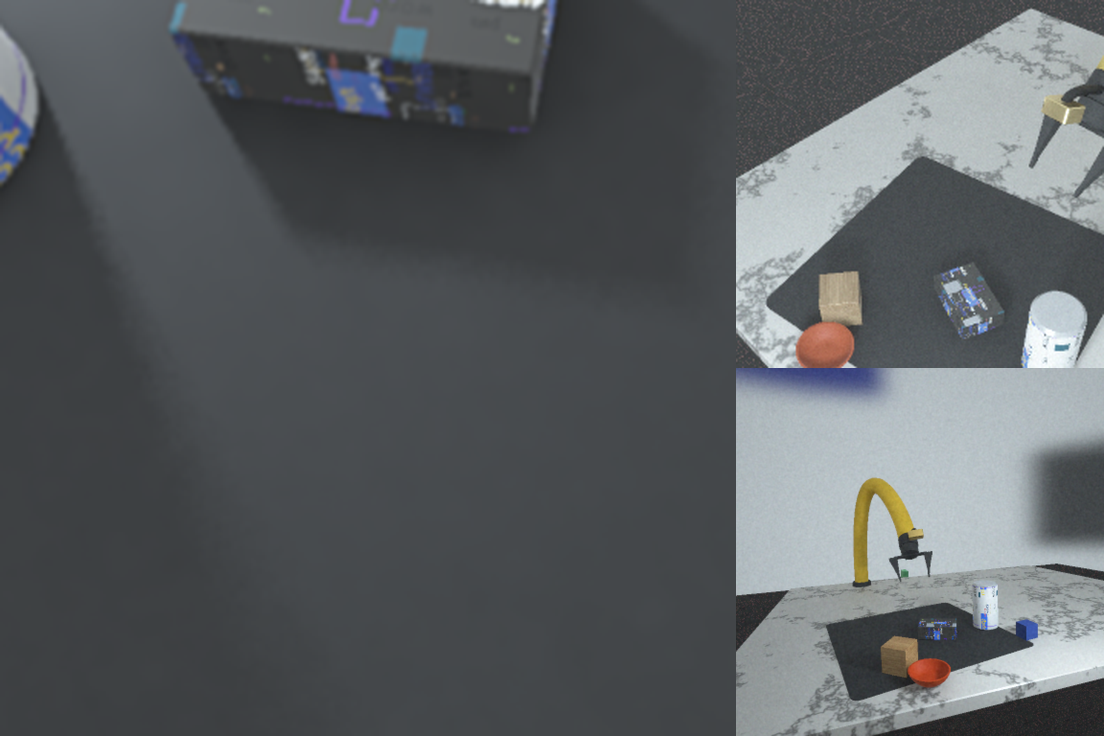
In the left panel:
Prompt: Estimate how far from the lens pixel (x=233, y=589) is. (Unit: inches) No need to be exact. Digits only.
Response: 9

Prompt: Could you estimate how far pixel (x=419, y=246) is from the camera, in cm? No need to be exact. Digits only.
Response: 26

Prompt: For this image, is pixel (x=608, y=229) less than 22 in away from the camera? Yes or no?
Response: Yes

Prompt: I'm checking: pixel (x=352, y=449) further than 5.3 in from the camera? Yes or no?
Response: Yes

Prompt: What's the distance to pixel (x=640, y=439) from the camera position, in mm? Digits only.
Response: 235

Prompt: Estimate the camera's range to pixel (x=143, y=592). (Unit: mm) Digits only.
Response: 244

